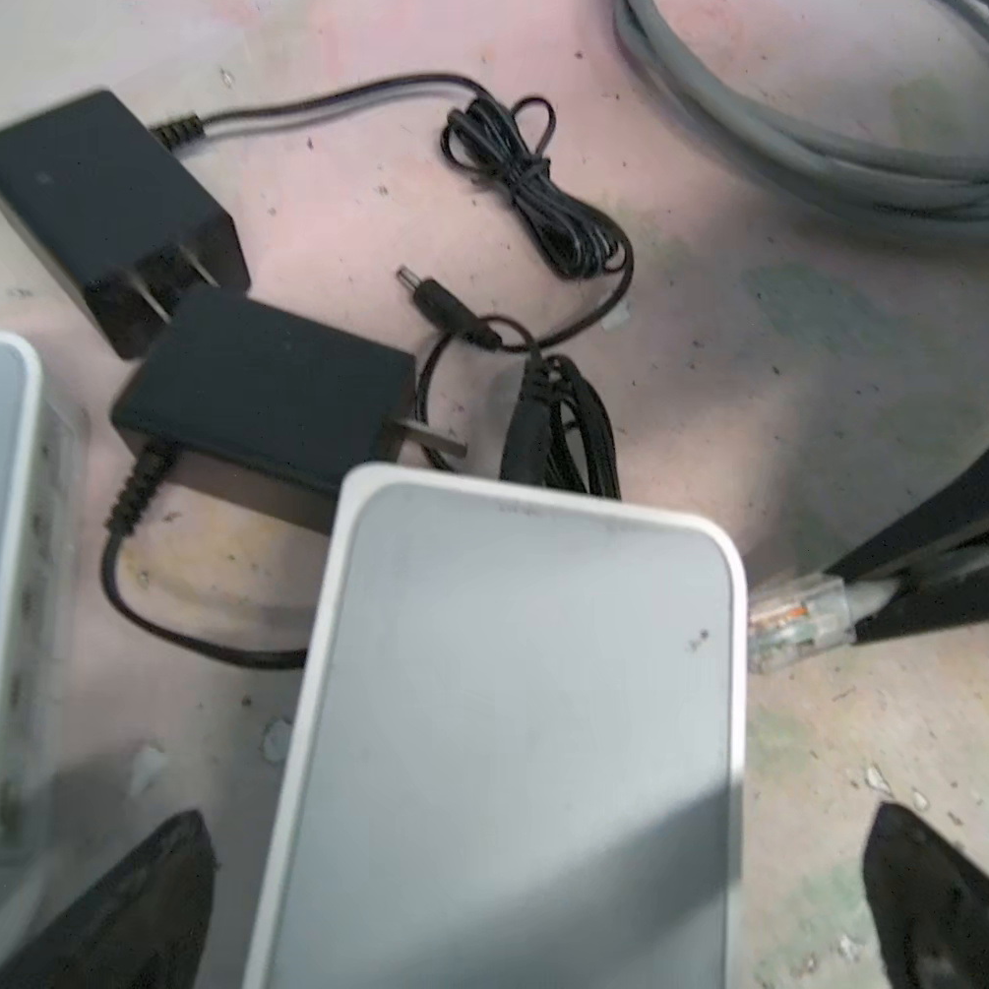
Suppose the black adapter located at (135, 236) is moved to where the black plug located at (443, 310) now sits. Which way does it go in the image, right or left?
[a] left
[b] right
b
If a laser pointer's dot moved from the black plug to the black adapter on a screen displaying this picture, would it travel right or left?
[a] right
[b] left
b
